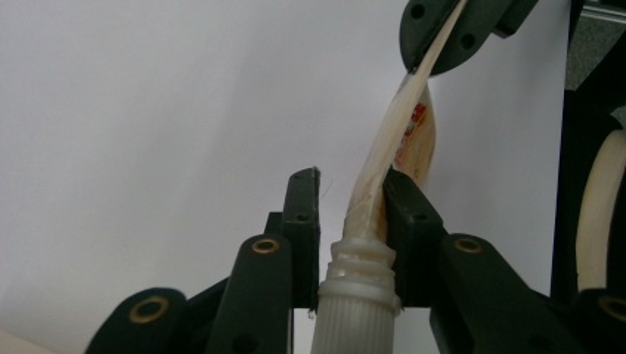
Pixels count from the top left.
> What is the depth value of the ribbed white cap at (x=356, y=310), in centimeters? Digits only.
7.0
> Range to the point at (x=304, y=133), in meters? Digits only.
0.239
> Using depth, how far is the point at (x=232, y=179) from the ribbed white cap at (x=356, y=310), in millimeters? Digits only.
174
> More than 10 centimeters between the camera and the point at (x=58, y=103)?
yep
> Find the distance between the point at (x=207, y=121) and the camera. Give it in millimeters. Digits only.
244
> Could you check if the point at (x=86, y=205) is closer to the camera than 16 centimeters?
nope
